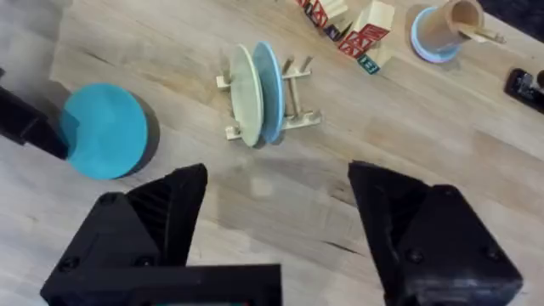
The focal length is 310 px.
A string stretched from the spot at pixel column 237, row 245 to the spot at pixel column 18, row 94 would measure 32.7 centimeters.
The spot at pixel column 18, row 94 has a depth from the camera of 37.8 centimeters.
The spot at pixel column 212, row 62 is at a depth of 41.6 centimeters.
